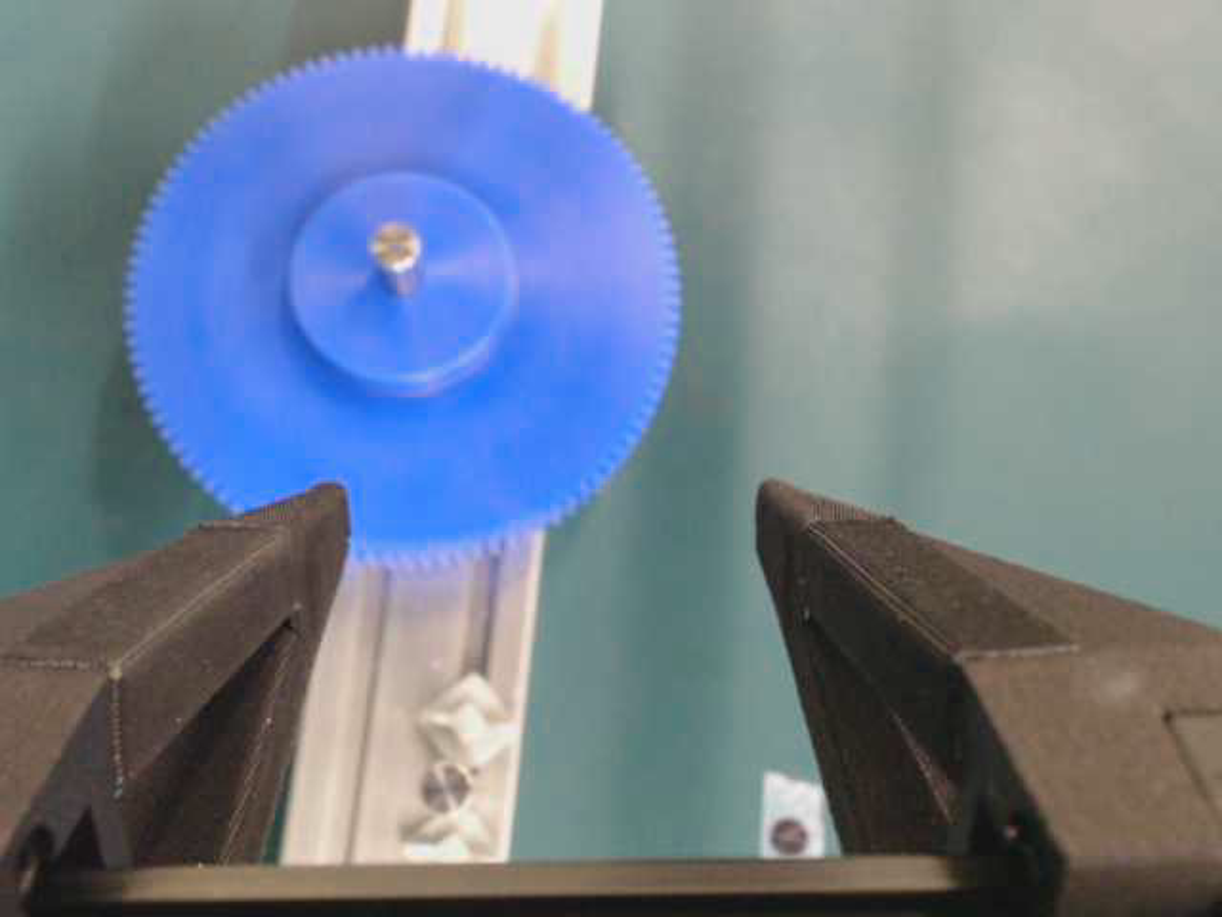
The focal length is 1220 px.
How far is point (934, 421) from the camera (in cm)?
40.1
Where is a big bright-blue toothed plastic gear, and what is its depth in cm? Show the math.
Pixel: (472, 405)
Edges: (147, 208), (659, 400)
Span in the image = √((659 - 147)² + (400 - 208)²) = 547 px
Physical span ≈ 15.7 cm
Depth = focal length × physical span / span in the image = 1220 × 15.7 / 547 = 35.0 cm
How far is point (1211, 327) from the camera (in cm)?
41.8
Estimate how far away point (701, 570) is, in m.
0.38
